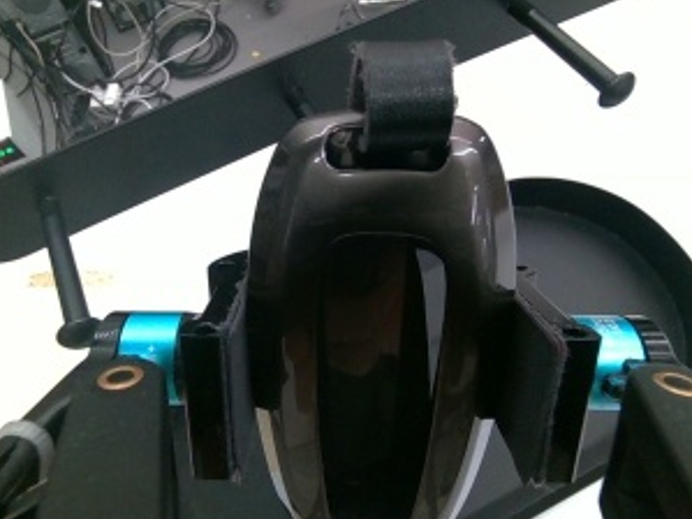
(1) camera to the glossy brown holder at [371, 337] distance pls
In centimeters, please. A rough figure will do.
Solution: Its depth is about 8 centimeters.
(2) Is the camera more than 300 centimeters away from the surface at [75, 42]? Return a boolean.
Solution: False
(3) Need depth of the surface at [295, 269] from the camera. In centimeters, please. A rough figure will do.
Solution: About 8 centimeters from the camera.
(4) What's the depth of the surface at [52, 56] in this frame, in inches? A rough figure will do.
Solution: 49 inches from the camera.
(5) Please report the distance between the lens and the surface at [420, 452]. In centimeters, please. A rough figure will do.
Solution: Depth: 9 centimeters.
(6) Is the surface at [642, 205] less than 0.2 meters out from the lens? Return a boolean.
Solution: False
